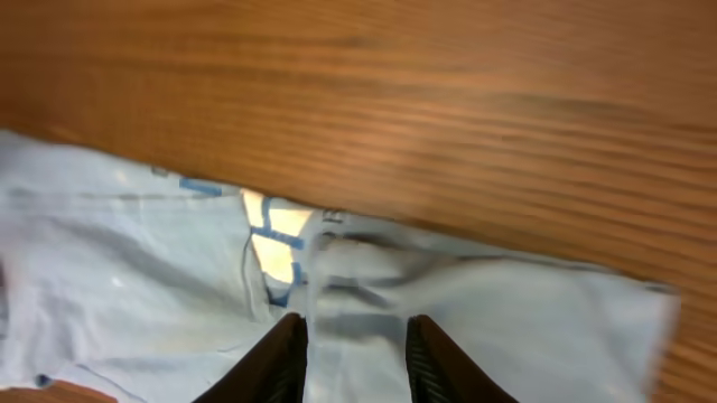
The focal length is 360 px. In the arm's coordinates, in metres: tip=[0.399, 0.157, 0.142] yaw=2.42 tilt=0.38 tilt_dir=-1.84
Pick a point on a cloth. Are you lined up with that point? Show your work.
Cloth: pixel (163, 262)
Spot straight below the gripper: (394, 233)
Gap right in the picture ≈ -0.166 m
Gap up in the picture ≈ -0.026 m
Picture right, in the arm's axes = (cos(yaw), sin(yaw)) = (cos(2.42), sin(2.42)) = (-0.751, 0.661)
Picture up, in the arm's axes = (-sin(yaw), cos(yaw)) = (-0.661, -0.751)
Move = gap right · picture right + gap up · picture up = -0.166 · (-0.751, 0.661) + (-0.026) · (-0.661, -0.751) = (0.142, -0.090) m
Target = tip + move = (0.399, 0.157) + (0.142, -0.090) = (0.541, 0.067) m
Distance to move = √(0.142² + (-0.090)²) = 0.168 m
Lined up (within 0.02 m)? 0.168 ≥ 0.02, so no
